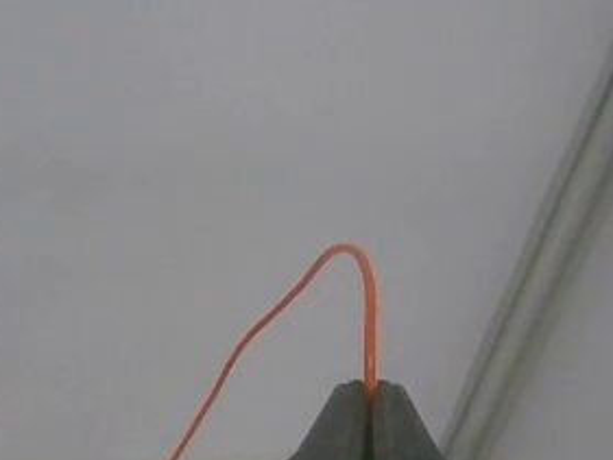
Give the depth of the spot at (293, 57) relative to the camera. (in cm)
Answer: 46.1 cm
Estimate the distance from the camera to the spot at (127, 452). (in cm)
Answer: 61.5 cm
Can you tell how far the spot at (542, 75) is from the camera (cm)?
Answer: 50.4 cm
Checking: how far is the spot at (358, 192) from my camera right now (cm)?
Answer: 52.0 cm
Distance between the spot at (127, 452) and the spot at (347, 210) please
(in cm)
Answer: 25.0 cm
Guess how far the spot at (347, 210) is from the lens. (in cm)
Answer: 52.6 cm
